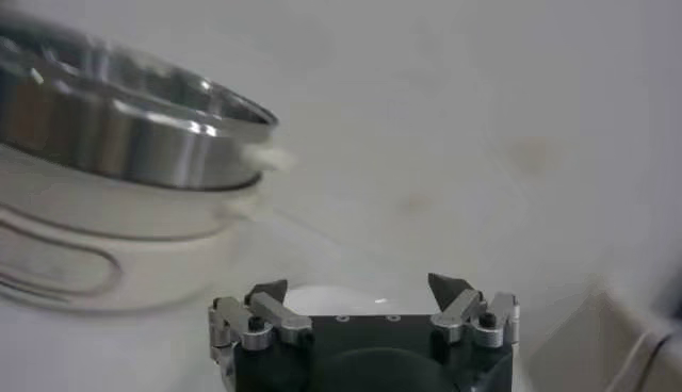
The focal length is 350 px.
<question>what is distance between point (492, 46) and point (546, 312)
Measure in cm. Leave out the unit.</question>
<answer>48.9</answer>
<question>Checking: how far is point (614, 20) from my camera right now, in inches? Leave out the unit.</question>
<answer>20.8</answer>
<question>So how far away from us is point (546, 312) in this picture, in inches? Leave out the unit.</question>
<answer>25.9</answer>
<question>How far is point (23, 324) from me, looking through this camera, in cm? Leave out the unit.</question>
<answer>28.2</answer>
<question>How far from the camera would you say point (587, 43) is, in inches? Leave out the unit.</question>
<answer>20.9</answer>
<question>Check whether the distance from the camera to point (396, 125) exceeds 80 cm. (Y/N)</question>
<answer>N.</answer>
